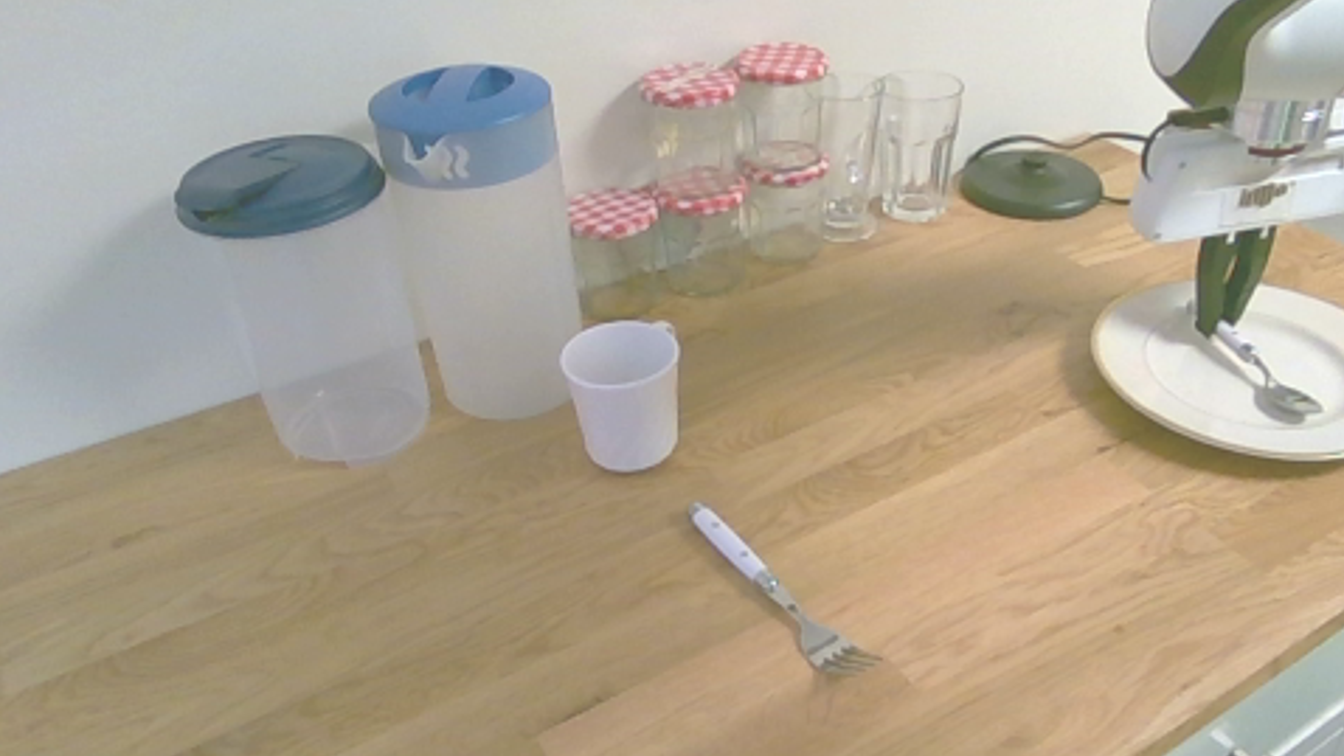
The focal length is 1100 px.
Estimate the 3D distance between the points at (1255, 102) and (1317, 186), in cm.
19.4
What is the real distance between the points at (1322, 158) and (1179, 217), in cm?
12.7
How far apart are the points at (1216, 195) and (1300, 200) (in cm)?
8.2
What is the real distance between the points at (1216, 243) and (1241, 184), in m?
0.05
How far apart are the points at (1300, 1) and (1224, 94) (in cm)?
8.7
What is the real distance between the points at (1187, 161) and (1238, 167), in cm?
5.0
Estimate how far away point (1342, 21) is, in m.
0.65
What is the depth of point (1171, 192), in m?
0.80
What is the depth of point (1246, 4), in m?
0.61
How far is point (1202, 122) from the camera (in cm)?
79.6
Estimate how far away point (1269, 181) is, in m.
0.83
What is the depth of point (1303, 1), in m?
0.59
